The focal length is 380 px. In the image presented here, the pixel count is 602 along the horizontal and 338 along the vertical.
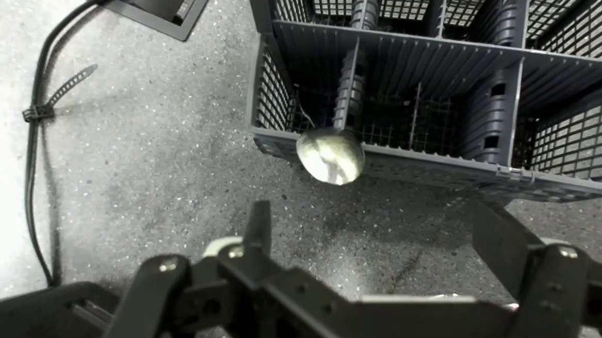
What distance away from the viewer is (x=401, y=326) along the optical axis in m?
0.08

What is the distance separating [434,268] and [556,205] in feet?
0.38

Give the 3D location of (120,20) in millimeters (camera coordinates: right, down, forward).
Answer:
(-189, -156, 398)

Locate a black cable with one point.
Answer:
(31, 155)

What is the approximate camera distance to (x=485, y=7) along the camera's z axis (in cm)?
28.7

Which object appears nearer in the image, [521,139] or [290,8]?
[290,8]

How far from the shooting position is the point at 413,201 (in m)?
0.34

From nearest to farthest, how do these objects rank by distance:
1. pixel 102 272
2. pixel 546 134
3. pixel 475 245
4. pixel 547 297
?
1. pixel 547 297
2. pixel 475 245
3. pixel 546 134
4. pixel 102 272

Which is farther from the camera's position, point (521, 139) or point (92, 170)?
point (92, 170)

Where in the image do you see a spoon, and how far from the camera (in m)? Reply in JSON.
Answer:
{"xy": [330, 158], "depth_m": 0.202}

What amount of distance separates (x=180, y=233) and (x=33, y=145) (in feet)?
0.60

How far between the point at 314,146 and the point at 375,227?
0.508ft

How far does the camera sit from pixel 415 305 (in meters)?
0.09

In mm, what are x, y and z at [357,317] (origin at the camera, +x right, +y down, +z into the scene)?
(12, 31, 79)

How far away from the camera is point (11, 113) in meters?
0.40

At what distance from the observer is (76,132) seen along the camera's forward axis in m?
0.38

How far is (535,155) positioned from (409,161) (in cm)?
14.6

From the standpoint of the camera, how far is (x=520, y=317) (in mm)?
78

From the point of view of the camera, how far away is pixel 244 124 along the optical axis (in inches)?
14.31
